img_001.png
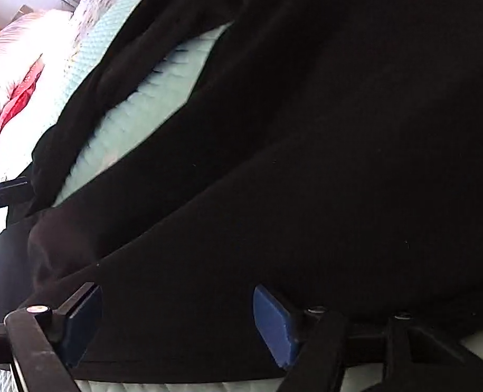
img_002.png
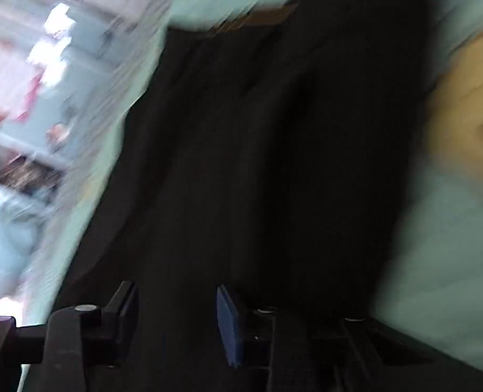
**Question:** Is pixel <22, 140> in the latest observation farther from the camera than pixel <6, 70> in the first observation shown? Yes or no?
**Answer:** Yes

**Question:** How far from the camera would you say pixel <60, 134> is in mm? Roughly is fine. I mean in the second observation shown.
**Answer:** 2261 millimeters

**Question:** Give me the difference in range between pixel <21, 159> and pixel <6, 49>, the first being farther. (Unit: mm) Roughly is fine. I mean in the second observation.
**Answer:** 394 millimeters

